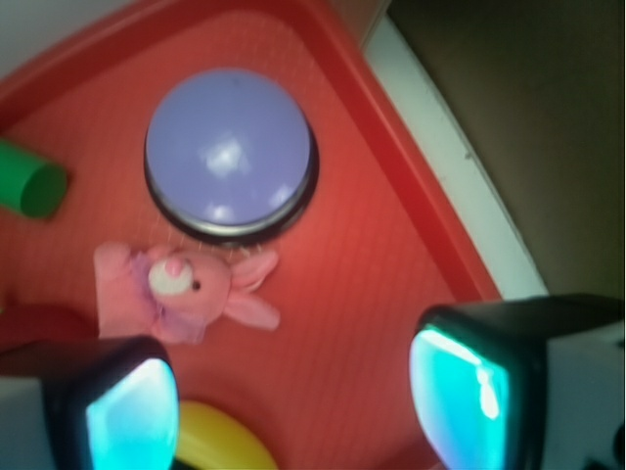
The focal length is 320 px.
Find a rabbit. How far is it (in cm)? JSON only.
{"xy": [182, 290], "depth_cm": 13.3}
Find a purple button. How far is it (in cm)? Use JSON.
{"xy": [229, 153], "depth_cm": 13.3}
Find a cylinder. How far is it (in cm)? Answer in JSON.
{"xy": [29, 181], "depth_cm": 13.6}
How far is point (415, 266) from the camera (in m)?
0.180
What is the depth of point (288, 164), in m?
0.138
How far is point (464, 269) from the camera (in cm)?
16.9
